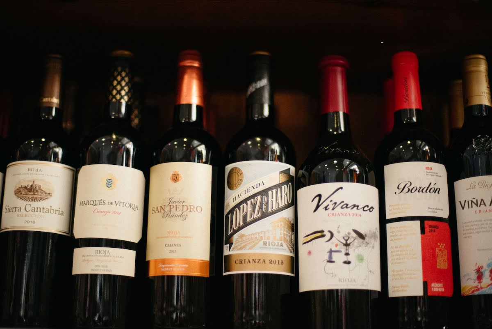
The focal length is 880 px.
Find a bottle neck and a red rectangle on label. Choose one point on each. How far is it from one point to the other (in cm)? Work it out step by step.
Bottle neck: at (334, 103), depth ≈ 90.5 cm
Red rectangle on label: at (437, 259), depth ≈ 84.8 cm
Gap in the image plane ≈ 18.0 cm
Depth gap = 90.5 − 84.8 = 5.7 cm
Straight-line distance = √(gap in the image plane² + depth gap²) = √(18.0² + 5.7²) = 18.9 cm
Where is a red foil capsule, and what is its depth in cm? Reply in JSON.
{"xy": [406, 81], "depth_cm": 90.5}
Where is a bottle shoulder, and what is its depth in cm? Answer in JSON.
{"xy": [336, 165], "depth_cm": 86.1}
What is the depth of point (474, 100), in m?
0.91
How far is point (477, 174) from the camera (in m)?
0.86
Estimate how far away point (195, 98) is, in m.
0.92
